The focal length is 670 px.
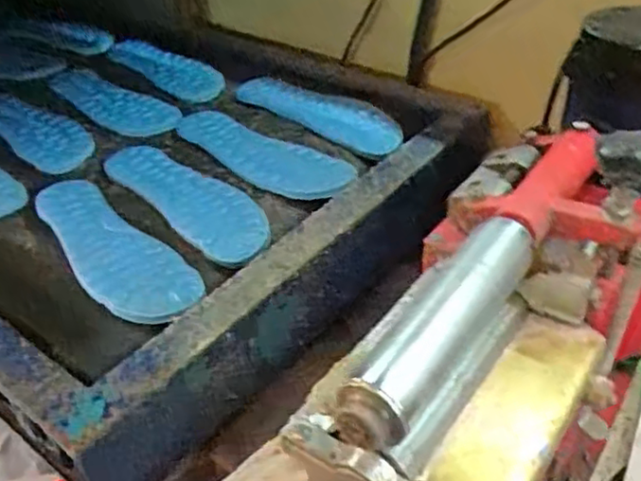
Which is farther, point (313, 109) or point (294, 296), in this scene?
point (313, 109)

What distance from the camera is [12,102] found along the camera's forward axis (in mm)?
878

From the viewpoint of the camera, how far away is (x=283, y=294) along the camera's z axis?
588 mm

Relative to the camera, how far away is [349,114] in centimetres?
80.1

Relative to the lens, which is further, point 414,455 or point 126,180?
point 126,180

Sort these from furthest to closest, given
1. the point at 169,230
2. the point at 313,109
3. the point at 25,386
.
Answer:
1. the point at 313,109
2. the point at 169,230
3. the point at 25,386

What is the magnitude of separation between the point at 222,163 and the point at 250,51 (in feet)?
0.897

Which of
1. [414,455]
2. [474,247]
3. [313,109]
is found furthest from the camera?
[313,109]

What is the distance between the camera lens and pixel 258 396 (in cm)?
64.7

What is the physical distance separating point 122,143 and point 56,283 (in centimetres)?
24.6

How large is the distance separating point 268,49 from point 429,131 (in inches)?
11.05

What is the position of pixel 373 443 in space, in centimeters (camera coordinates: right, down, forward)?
(2.5, 9.4, 31.1)

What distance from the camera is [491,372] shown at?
1.276 ft

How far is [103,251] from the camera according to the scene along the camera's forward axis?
0.651 metres

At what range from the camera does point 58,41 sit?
1.072 m

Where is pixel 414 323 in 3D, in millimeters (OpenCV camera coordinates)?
(48, 43, 345)

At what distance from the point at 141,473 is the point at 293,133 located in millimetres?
428

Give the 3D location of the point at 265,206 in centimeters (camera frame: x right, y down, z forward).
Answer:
(-5.7, -3.5, 69.9)

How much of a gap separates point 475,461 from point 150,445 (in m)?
0.290

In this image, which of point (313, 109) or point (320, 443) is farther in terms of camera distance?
point (313, 109)

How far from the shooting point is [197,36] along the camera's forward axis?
3.486 ft

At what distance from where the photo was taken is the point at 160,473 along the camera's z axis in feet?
1.826

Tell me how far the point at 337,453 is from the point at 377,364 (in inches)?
2.10
